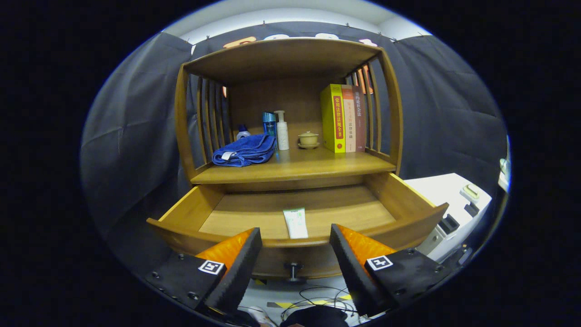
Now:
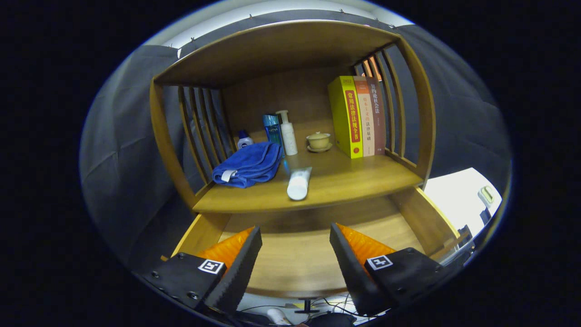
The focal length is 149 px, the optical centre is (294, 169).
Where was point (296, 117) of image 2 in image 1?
[290, 118]
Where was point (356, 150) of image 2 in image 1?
[339, 145]
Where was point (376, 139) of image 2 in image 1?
[358, 138]
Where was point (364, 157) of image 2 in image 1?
[346, 153]
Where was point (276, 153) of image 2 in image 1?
[271, 142]
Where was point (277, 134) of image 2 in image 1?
[272, 130]
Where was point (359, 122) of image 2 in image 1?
[343, 122]
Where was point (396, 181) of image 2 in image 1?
[372, 165]
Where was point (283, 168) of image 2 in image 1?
[275, 157]
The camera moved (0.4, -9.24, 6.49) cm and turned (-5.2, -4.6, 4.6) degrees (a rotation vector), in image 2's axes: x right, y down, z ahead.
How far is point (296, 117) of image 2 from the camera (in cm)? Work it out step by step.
In image 1: (290, 118)
Lens distortion: too large to triangulate
Depth: about 56.4 cm
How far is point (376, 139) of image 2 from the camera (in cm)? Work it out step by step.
In image 1: (358, 138)
Lens distortion: too large to triangulate
Depth: about 41.3 cm
